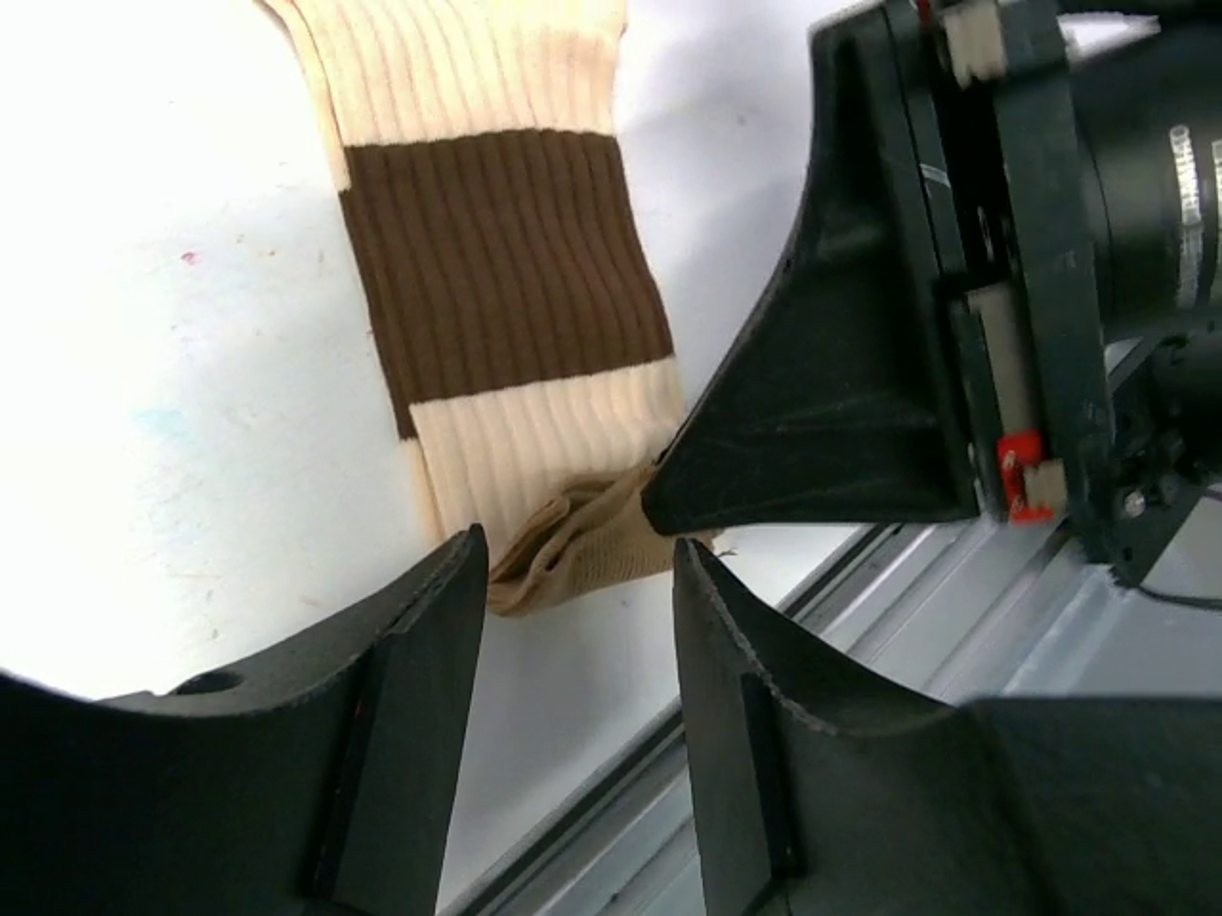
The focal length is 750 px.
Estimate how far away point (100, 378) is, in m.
0.156
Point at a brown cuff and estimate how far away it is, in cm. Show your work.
Location: (592, 539)
Opposite edges: (558, 495), (588, 591)
Span in the image = √((588 - 558)² + (591 - 495)²) = 101 px
Actual span ≈ 2.7 cm
Depth = focal length · actual span / span in the image = 750 · 2.7 / 101 = 20.0 cm
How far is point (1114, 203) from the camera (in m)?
0.121
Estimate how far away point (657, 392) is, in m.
0.216
